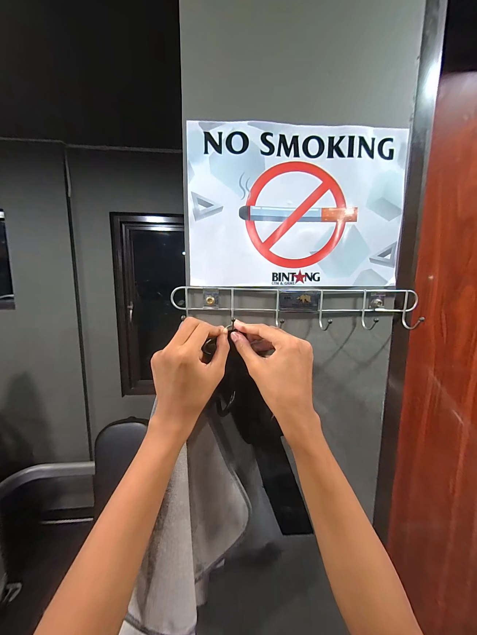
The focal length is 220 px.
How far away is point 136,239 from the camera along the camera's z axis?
1385mm

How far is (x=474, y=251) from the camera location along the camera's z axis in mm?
388

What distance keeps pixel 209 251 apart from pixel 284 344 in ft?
0.526

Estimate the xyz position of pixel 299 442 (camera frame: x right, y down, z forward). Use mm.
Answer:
(66, 136, 240)

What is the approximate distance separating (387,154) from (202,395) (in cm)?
39.7

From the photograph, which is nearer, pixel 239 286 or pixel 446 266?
pixel 239 286

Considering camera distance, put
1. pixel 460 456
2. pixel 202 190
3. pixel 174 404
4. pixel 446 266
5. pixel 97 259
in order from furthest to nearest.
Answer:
pixel 97 259
pixel 460 456
pixel 446 266
pixel 202 190
pixel 174 404

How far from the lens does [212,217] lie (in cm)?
29.6

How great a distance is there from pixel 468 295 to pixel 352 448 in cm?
34.4

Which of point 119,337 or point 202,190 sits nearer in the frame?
point 202,190

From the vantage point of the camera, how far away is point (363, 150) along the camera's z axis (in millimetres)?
294

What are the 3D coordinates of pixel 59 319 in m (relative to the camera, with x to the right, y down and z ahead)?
(-1.075, 0.010, 1.324)

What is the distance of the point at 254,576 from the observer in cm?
42.9

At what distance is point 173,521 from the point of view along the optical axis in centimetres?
26.3

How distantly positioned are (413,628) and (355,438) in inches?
7.02

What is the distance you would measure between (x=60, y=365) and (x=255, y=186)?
1.616 metres

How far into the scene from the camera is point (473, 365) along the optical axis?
0.410m

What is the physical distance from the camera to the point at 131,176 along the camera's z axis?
124.9 cm

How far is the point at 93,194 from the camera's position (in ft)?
4.066

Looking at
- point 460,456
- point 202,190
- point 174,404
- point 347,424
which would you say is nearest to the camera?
point 174,404

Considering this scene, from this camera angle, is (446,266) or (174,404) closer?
(174,404)

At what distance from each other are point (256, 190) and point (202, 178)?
72mm

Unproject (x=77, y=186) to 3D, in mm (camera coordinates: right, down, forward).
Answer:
(-897, -730, 1228)
